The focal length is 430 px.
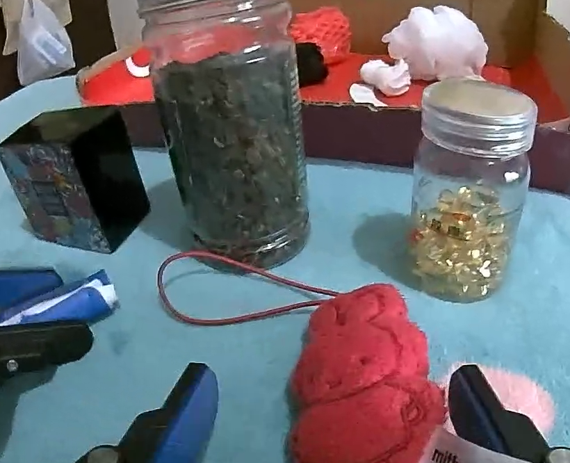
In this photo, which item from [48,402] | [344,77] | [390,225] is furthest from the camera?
[344,77]

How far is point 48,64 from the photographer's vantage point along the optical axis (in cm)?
119.9

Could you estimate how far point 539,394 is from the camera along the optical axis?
11.9 cm

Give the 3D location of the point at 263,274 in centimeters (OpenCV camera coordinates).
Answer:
(-0.9, 1.8, 18.4)

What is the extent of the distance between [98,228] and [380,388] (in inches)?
6.37

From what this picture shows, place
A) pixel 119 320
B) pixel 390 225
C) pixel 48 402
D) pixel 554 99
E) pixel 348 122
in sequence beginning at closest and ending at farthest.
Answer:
pixel 48 402 < pixel 119 320 < pixel 390 225 < pixel 348 122 < pixel 554 99

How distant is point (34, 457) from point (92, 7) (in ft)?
5.949

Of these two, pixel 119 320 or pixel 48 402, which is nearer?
pixel 48 402

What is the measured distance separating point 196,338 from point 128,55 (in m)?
0.291

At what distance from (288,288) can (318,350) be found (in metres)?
0.056

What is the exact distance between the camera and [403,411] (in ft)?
0.314

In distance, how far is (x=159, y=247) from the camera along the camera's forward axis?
210 mm

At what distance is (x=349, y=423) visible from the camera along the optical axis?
0.099m

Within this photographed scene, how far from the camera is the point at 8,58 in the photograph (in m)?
1.165

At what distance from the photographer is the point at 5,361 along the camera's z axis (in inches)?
5.07

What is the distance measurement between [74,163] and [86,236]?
0.046 metres

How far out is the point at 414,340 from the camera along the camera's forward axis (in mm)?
118

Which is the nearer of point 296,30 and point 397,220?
point 397,220

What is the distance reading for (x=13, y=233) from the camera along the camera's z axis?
245 millimetres

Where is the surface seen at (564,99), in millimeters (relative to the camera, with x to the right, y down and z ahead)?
(188, -95, 239)

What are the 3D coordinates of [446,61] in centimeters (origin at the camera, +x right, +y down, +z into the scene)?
(13.7, -15.1, 33.5)

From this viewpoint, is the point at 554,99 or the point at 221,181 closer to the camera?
the point at 221,181

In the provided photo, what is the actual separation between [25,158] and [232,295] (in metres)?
0.131
